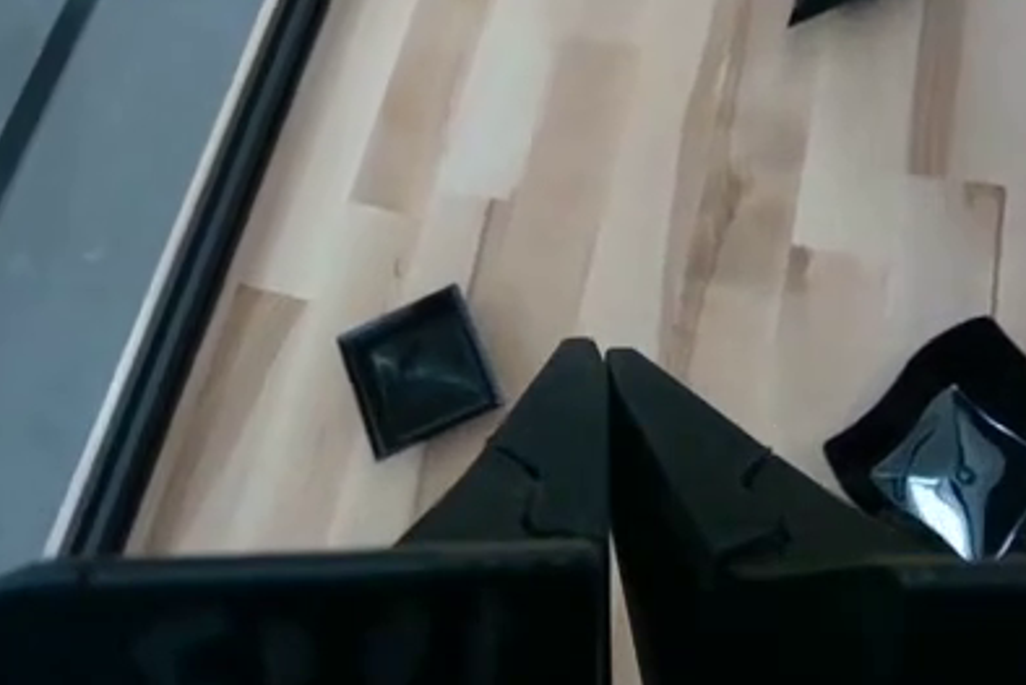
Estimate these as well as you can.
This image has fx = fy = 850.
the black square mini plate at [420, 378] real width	58 millimeters
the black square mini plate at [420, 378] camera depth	384 millimeters
